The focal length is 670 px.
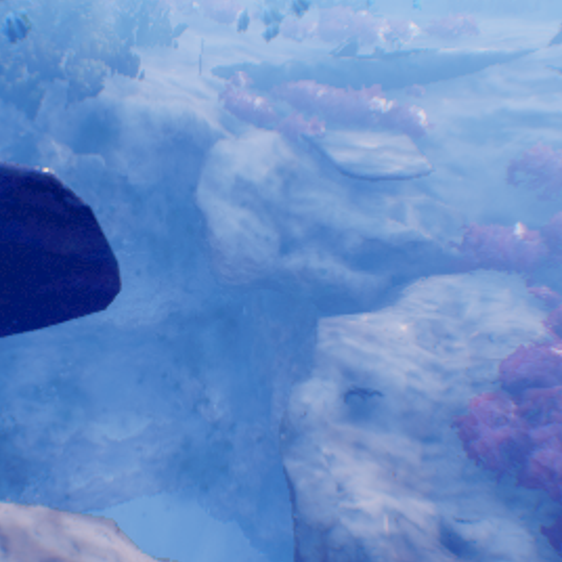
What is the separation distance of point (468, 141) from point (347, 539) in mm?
10460

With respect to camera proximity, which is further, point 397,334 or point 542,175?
point 542,175

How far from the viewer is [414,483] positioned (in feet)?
31.1

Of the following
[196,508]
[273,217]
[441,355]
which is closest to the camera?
[441,355]

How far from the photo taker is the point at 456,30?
2139 cm

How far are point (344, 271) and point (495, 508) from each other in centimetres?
526

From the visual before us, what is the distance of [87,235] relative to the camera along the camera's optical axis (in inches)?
217

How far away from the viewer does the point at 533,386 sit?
981cm

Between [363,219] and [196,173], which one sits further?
[196,173]

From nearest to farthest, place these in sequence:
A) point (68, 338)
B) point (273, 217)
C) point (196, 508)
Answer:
point (273, 217)
point (68, 338)
point (196, 508)

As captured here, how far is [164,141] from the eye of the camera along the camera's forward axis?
45.9 feet

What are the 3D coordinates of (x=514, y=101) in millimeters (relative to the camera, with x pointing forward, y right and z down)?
(17048, 5345, -4234)

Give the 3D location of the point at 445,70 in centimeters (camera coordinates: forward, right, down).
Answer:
(1836, 407, -544)

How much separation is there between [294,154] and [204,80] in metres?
3.88

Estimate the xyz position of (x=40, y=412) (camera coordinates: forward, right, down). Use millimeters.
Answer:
(14362, -5433, 2942)

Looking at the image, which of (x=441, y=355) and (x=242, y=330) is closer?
(x=441, y=355)

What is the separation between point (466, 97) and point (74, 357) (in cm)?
1141

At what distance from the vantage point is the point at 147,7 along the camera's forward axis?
67.9ft

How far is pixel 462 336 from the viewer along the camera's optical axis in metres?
11.7

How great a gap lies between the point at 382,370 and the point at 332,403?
972 mm

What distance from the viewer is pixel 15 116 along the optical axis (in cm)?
1290

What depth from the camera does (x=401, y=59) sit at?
18.1 meters

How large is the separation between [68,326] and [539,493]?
9.51 m
